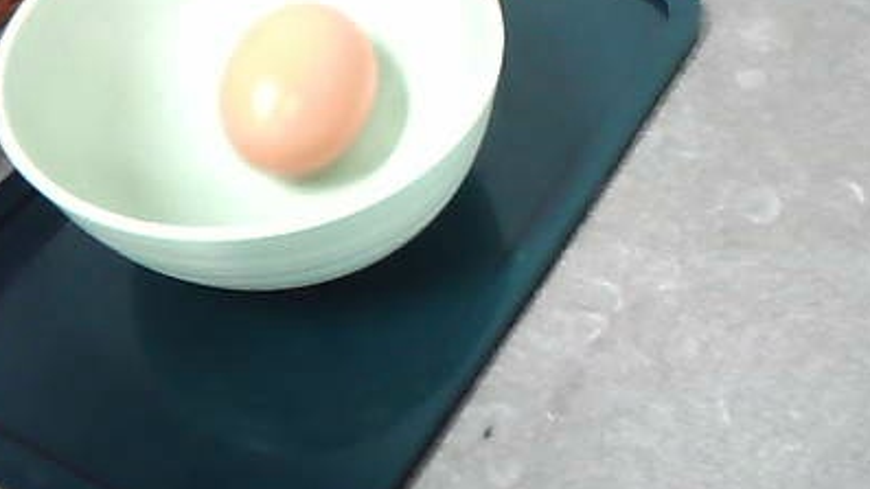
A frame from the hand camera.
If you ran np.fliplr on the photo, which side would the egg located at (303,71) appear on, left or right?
Right

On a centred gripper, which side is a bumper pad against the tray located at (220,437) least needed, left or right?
Right

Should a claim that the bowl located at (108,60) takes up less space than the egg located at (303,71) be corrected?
Yes

